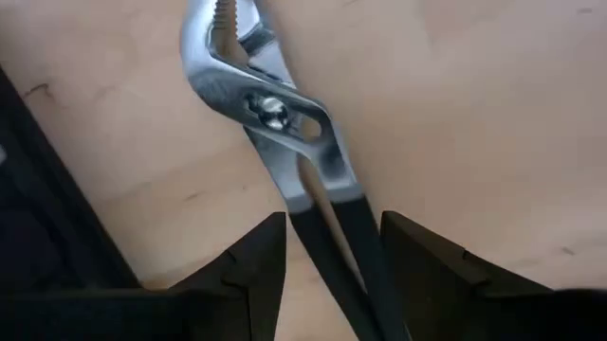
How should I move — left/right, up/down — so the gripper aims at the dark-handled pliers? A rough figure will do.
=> 1 inch to the left, 2 inches up
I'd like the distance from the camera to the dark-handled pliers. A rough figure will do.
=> approx. 4 inches
